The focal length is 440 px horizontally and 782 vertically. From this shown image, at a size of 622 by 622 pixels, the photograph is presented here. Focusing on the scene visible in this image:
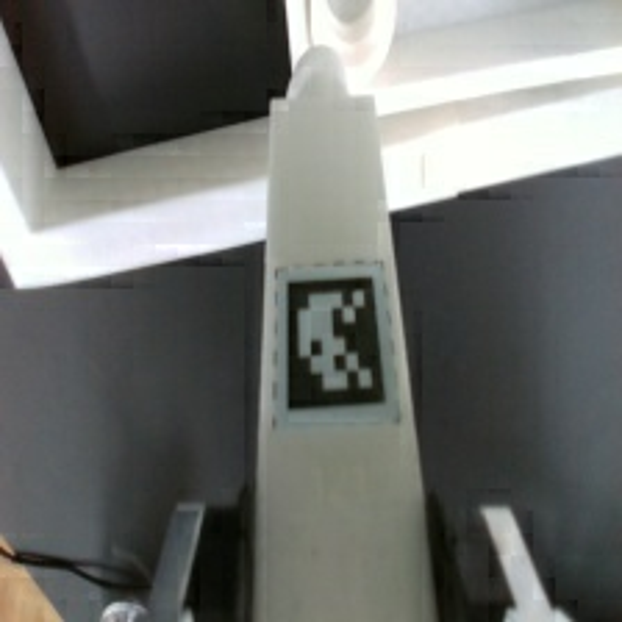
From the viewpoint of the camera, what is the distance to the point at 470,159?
19.8 cm

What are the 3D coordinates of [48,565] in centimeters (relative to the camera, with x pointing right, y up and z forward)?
(-24.4, -13.3, 40.1)

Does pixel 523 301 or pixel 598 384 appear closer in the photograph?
pixel 523 301

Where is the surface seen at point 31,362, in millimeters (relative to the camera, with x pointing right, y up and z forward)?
(-190, -21, 295)

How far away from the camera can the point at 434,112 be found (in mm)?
195

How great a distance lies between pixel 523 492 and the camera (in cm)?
35.6

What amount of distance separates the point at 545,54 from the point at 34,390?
0.330m

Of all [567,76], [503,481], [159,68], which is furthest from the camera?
[503,481]

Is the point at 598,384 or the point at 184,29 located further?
the point at 598,384

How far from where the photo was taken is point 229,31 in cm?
20.6

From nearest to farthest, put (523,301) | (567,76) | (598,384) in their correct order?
(567,76) → (523,301) → (598,384)

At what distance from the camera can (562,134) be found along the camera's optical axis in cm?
19.4

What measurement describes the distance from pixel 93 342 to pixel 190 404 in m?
0.067

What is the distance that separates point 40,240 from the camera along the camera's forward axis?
0.214 metres

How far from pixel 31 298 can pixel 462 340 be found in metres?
0.273

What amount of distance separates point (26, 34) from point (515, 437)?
13.16 inches

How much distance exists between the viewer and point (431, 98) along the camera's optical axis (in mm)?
191

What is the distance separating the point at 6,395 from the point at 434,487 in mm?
318

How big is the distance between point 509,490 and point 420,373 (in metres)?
0.116

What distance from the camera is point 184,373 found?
0.299 m

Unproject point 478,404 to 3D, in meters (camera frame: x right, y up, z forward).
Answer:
(0.116, -0.039, 0.313)

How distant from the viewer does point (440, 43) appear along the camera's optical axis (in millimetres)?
201

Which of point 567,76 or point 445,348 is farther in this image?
point 445,348
